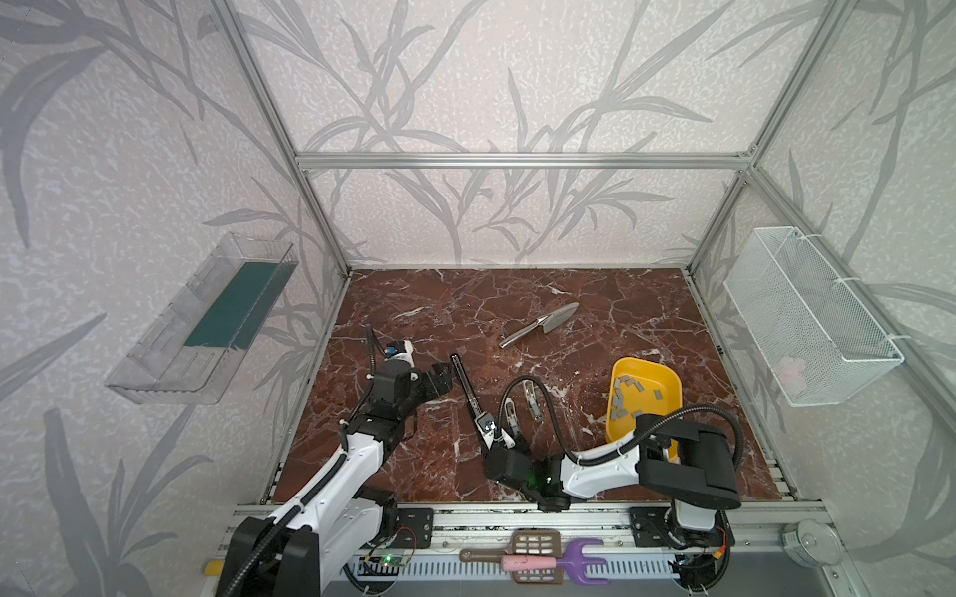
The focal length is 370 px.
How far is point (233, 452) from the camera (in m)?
0.779
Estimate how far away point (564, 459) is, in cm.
61.9
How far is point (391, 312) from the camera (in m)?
1.122
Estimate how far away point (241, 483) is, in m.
0.796
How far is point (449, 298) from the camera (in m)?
1.157
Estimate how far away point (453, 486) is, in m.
0.810
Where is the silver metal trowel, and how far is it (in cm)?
(549, 321), 108.1 cm
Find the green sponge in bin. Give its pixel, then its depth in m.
(243, 312), 0.646 m
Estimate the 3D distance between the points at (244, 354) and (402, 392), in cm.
28.0
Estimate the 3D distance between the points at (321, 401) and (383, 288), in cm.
39.4
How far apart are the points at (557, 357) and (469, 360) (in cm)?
24.5
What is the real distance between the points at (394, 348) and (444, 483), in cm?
32.4
